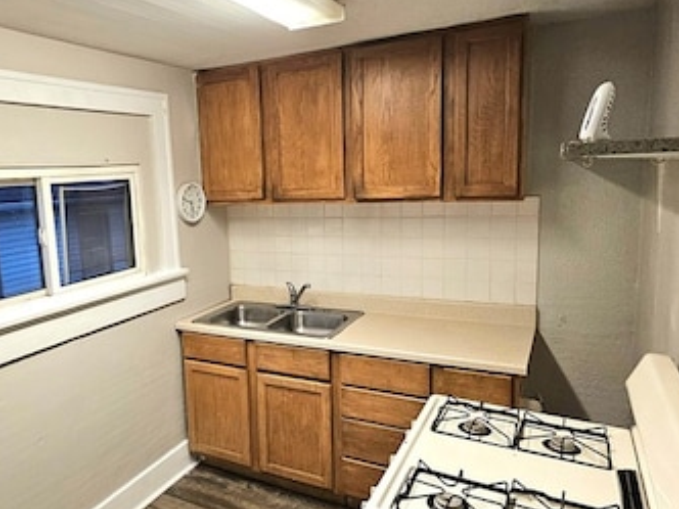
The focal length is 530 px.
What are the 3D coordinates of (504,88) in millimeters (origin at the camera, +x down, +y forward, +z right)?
(-712, 2454, 665)

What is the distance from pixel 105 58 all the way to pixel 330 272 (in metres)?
1.69

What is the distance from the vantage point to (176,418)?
2.88 meters

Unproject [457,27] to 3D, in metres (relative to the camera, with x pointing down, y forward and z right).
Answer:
(-1.00, 2.46, 0.48)

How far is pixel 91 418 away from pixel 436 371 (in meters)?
1.58

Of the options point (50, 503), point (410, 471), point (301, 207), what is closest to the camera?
point (410, 471)

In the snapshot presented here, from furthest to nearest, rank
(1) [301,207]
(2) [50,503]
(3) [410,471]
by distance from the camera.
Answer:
(1) [301,207] > (2) [50,503] > (3) [410,471]

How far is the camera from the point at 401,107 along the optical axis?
2.59 m

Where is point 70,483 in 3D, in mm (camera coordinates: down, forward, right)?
(1029, 2153, -1205)

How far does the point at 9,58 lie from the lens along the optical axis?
5.86 feet

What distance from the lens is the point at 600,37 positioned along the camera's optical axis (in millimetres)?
2618

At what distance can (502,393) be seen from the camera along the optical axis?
93.2 inches

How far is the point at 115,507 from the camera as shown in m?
2.41

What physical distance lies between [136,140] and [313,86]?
37.3 inches

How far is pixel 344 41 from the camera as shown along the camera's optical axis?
8.39ft

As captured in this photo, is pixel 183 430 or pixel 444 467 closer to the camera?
pixel 444 467

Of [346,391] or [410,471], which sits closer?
[410,471]

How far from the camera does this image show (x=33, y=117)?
6.29ft

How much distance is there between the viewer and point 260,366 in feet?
8.92

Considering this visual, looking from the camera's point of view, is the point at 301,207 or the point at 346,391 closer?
the point at 346,391

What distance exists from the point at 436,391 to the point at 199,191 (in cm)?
165

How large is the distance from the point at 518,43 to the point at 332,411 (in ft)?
6.03

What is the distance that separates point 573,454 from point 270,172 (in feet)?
6.09
